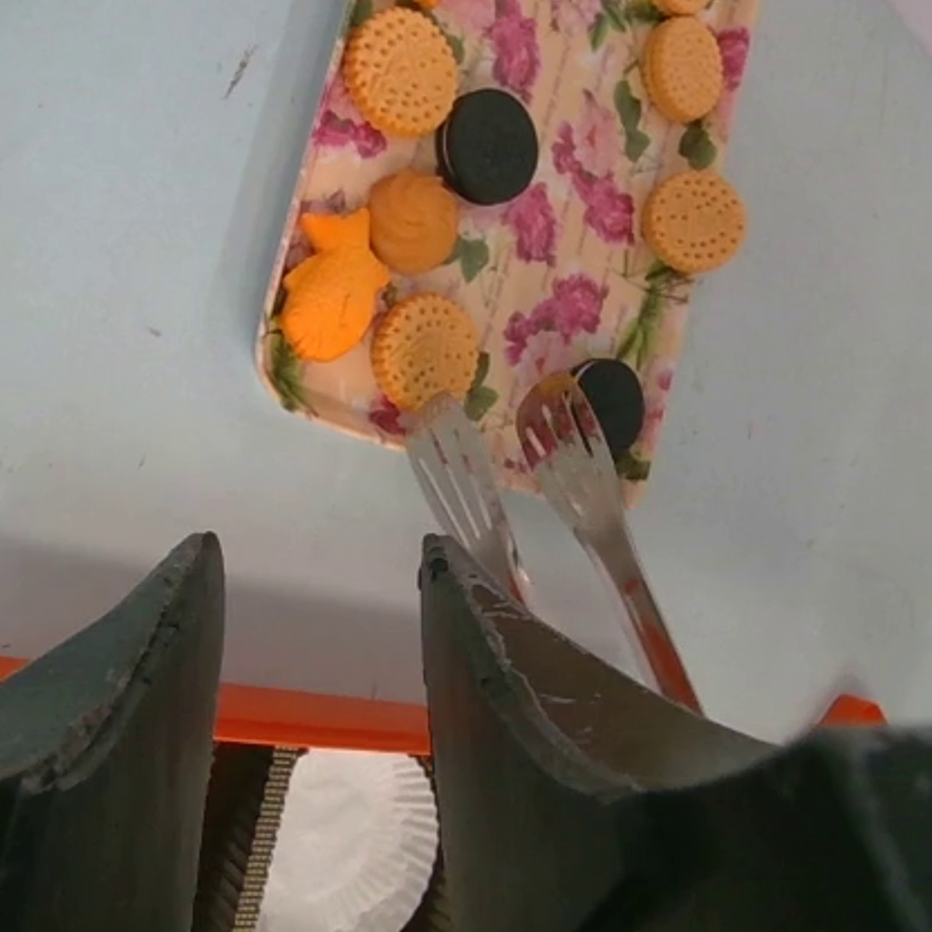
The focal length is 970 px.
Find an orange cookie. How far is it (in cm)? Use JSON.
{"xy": [426, 334], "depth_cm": 38.2}
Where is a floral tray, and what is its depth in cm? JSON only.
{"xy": [558, 281], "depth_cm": 43.1}
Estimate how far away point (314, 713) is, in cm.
34.2
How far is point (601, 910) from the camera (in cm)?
5.6
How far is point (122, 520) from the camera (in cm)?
33.8
